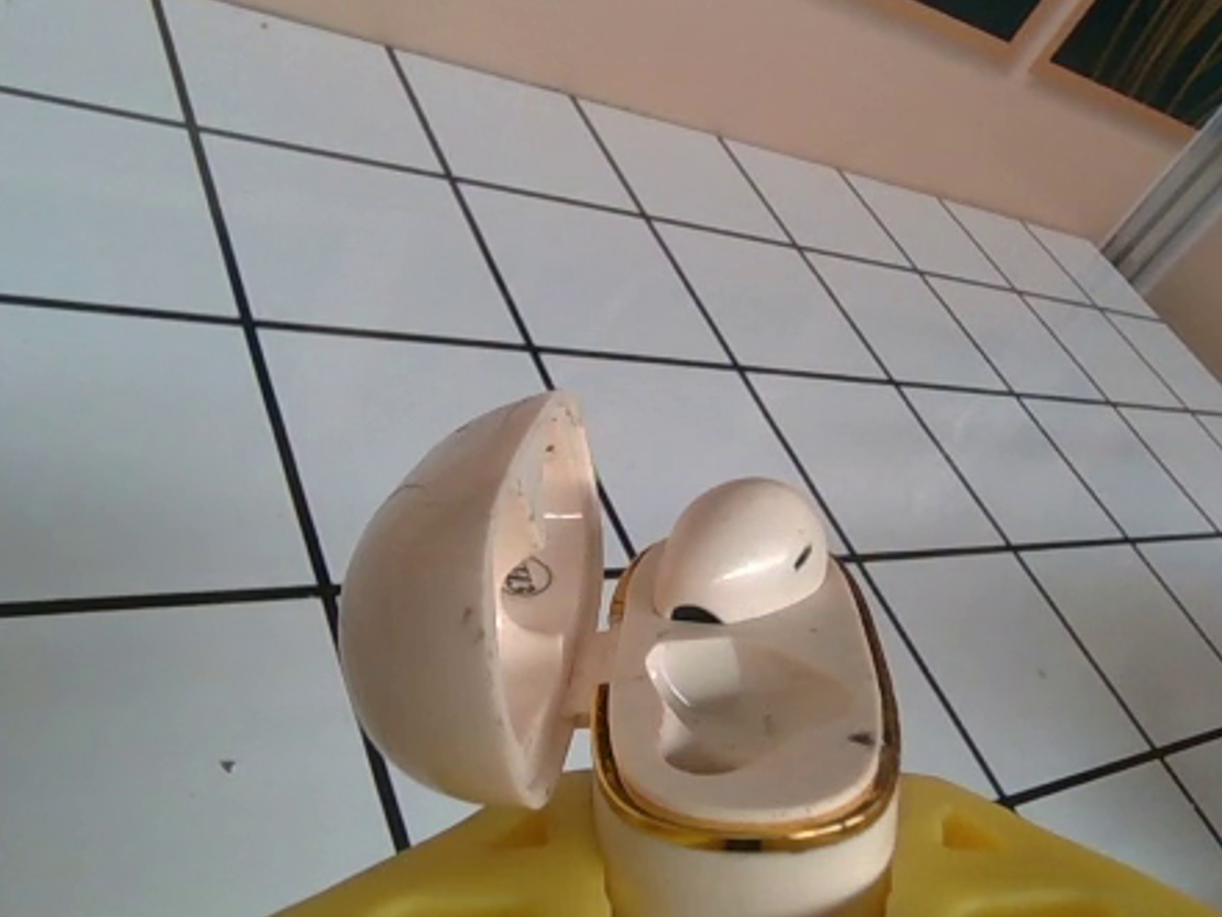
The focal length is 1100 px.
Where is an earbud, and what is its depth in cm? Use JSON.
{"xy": [746, 552], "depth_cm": 9.5}
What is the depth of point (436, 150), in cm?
45.8
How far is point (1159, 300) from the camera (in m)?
0.90
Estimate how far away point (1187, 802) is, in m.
0.41
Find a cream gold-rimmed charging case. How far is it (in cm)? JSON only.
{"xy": [732, 702], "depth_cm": 8.6}
